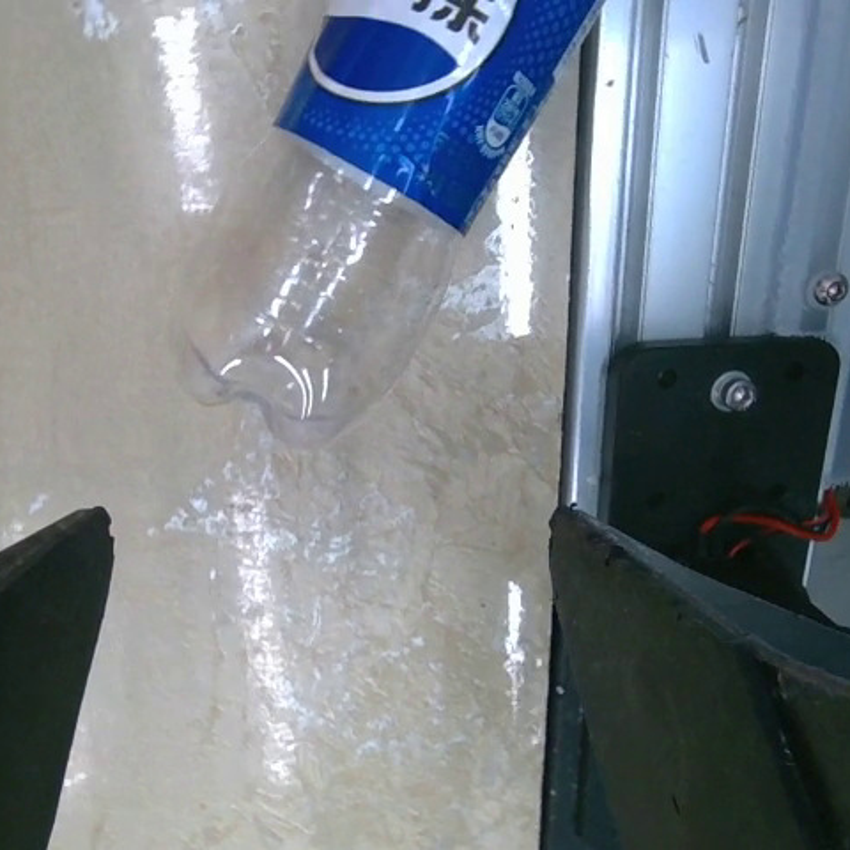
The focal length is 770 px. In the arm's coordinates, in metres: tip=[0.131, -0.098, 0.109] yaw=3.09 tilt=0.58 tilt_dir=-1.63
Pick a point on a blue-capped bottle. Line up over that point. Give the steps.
Blue-capped bottle: at (424, 80)
Spot straight below the gripper: (327, 441)
Offset right in the picture ≈ 0.020 m
Offset up in the picture ≈ 0.095 m
Picture right, in the arm's axes = (cos(yaw), sin(yaw)) = (cos(3.09), sin(3.09)) = (-0.999, 0.052)
Picture up, in the arm's axes = (-sin(yaw), cos(yaw)) = (-0.052, -0.999)
Move = offset right × picture right + offset up × picture up = 0.020 × (-0.999, 0.052) + 0.095 × (-0.052, -0.999) = (-0.025, -0.094) m
Target = tip + move = (0.131, -0.098) + (-0.025, -0.094) = (0.106, -0.192) m
Length of the move = √((-0.025)² + (-0.094)²) = 0.097 m
Lined up to begin with (within 0.02 m)? 0.097 ≥ 0.02, so no
